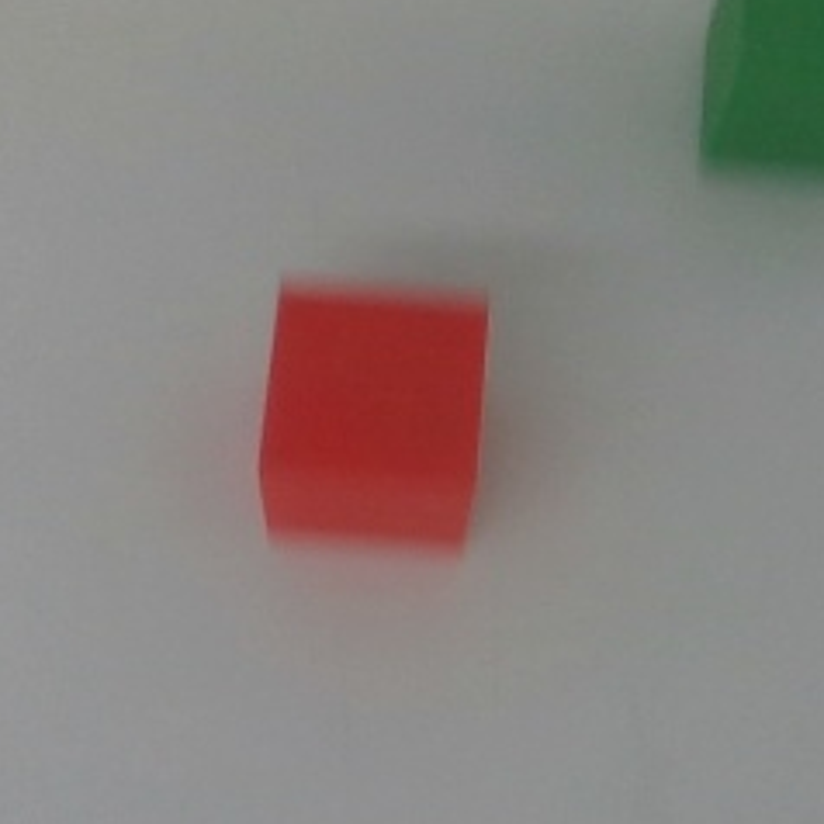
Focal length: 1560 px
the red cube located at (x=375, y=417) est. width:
5 cm
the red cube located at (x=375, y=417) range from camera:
35 cm
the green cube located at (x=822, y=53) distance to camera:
38 cm
